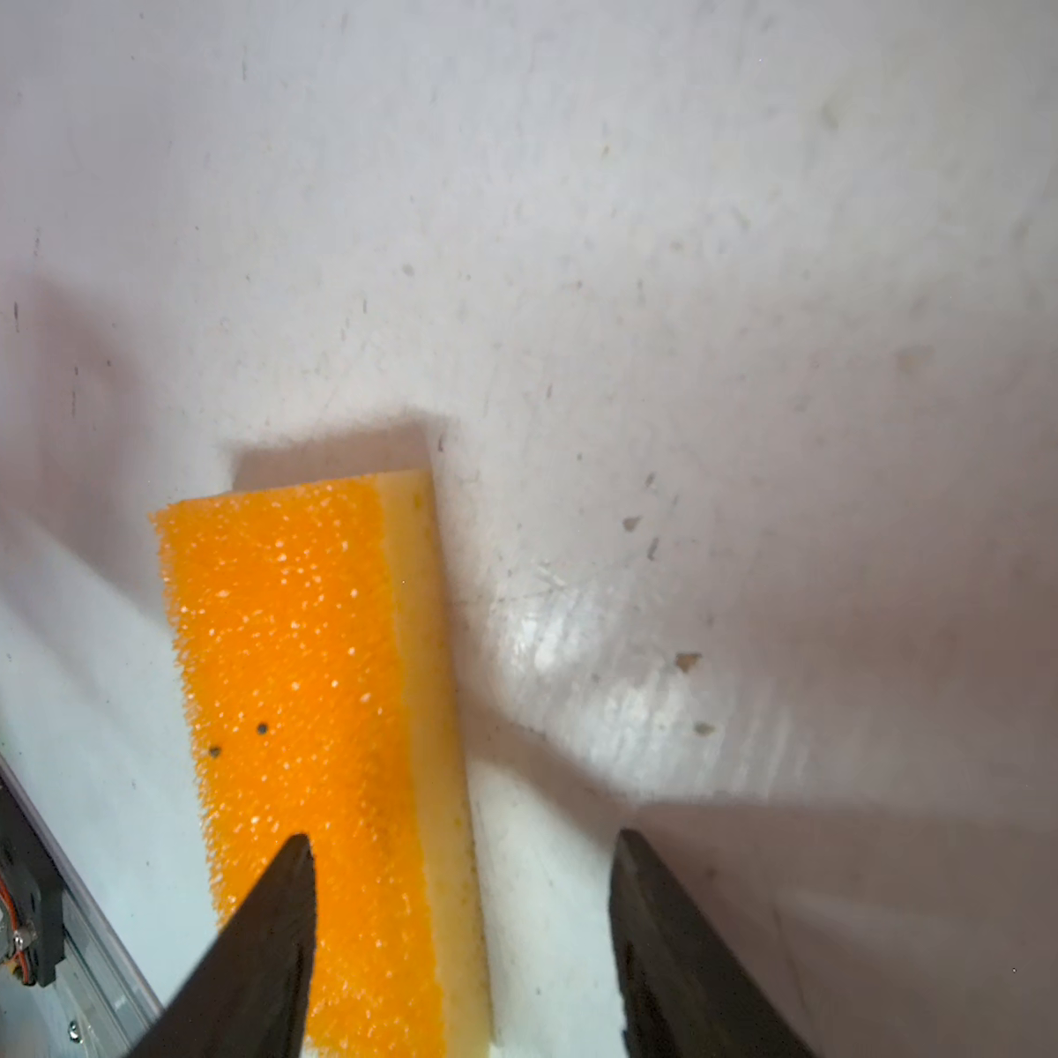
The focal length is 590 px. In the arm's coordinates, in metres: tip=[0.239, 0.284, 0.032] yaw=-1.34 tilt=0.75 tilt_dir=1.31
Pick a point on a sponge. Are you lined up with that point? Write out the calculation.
Sponge: at (301, 575)
Going straight down, the gripper lands at: (515, 802)
Offset right in the picture ≈ -0.034 m
Offset up in the picture ≈ 0.040 m
Picture right, in the arm's axes = (cos(yaw), sin(yaw)) = (cos(-1.34), sin(-1.34)) = (0.229, -0.973)
Picture up, in the arm's axes = (-sin(yaw), cos(yaw)) = (0.973, 0.229)
Move = offset right * picture right + offset up * picture up = -0.034 * (0.229, -0.973) + 0.040 * (0.973, 0.229) = (0.031, 0.042) m
Target = tip + move = (0.239, 0.284) + (0.031, 0.042) = (0.270, 0.326) m
Distance to move = sqrt(0.031^2 + 0.042^2) = 0.052 m
Lined up (within 0.02 m)? 0.052 >= 0.02, so no
